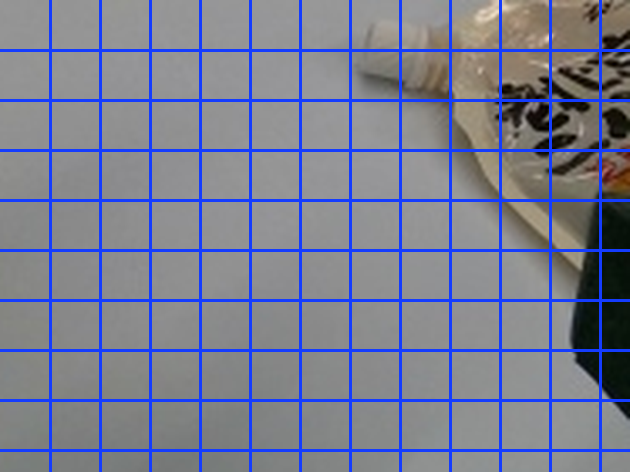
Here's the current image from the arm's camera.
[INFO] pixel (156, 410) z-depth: 163 mm
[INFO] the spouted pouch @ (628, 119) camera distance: 222 mm
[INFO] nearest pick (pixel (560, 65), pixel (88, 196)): Pixel (88, 196)
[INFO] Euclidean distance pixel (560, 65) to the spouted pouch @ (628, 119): 31 mm
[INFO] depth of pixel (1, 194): 190 mm
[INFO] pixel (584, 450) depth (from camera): 176 mm
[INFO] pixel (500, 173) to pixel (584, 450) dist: 77 mm
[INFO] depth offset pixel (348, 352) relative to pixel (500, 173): -38 mm
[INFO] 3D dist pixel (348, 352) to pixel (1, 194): 101 mm
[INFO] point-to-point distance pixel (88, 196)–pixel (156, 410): 64 mm
